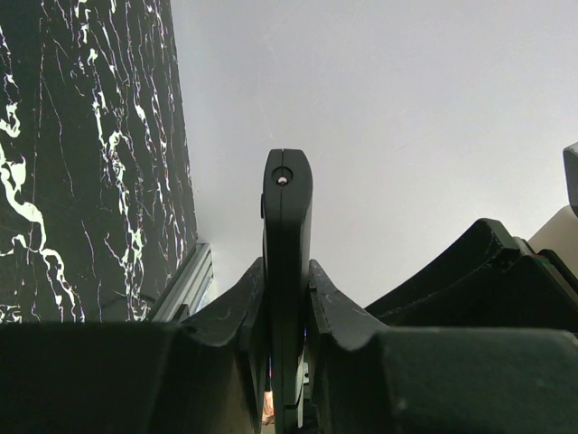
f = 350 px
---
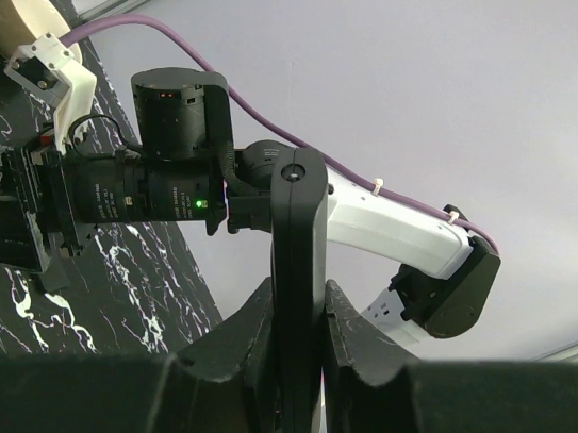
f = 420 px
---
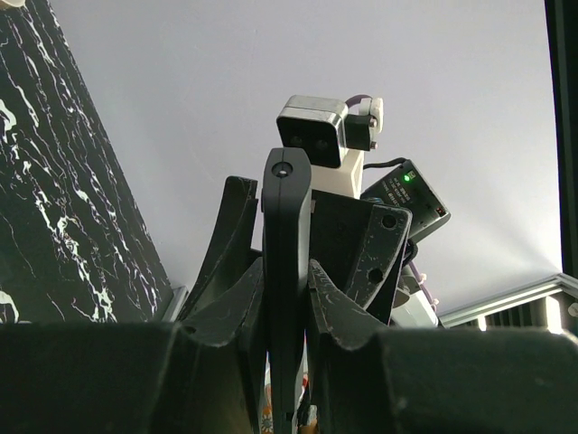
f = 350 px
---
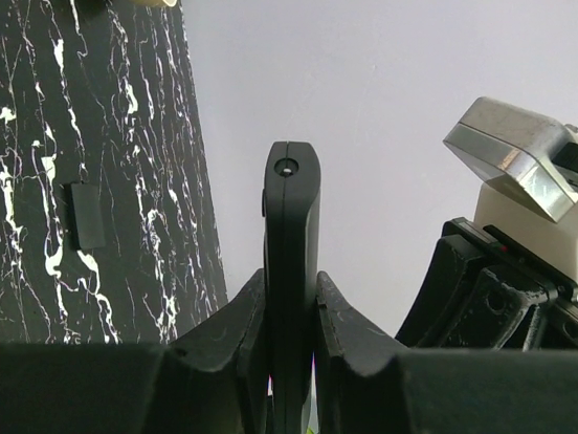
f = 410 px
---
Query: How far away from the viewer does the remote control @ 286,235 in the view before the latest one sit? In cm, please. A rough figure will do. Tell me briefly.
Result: Maybe 9 cm.
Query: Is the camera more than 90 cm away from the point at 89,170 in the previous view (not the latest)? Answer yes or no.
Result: No
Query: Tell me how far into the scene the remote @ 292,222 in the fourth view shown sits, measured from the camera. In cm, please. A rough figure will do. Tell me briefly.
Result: Around 9 cm.
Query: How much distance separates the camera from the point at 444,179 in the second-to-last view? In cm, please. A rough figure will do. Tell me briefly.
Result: Estimated at 82 cm.
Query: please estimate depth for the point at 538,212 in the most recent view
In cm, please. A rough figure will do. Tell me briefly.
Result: 15 cm, roughly.
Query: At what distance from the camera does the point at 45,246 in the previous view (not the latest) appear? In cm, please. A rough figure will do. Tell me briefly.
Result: 39 cm.
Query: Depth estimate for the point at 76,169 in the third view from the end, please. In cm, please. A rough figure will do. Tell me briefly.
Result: Somewhere near 33 cm.
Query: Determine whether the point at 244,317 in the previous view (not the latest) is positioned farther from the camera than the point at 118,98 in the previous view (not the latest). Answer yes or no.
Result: No
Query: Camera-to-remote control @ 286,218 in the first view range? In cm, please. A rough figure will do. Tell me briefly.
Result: 9 cm from the camera.
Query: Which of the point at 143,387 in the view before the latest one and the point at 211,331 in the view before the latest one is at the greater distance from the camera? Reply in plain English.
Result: Looks like the point at 211,331 in the view before the latest one.
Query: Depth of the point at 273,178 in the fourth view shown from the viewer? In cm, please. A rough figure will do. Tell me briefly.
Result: 9 cm from the camera.
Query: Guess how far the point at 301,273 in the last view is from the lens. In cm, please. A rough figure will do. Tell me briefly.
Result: 9 cm, roughly.
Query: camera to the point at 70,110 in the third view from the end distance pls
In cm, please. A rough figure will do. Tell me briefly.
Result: 31 cm from the camera.
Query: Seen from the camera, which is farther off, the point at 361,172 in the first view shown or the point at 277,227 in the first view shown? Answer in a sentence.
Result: The point at 361,172 in the first view shown, it's more distant.
